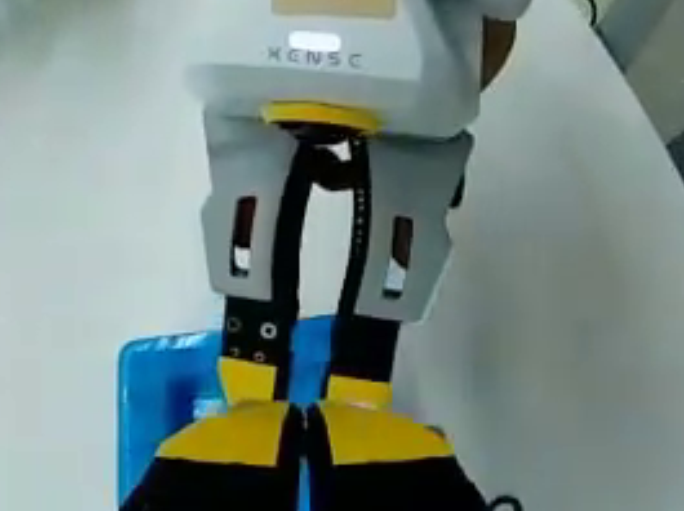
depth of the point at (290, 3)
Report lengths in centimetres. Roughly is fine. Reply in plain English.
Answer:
The camera is 10 centimetres from the point at (290, 3).
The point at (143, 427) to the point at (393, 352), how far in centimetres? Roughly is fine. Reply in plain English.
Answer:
I'd say 15 centimetres.
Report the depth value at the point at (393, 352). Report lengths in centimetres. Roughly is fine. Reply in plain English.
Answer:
I'd estimate 18 centimetres.
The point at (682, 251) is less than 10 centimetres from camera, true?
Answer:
no
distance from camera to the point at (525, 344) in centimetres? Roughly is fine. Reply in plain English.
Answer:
30 centimetres, roughly.
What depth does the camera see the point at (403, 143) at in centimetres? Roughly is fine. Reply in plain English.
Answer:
Maybe 16 centimetres.
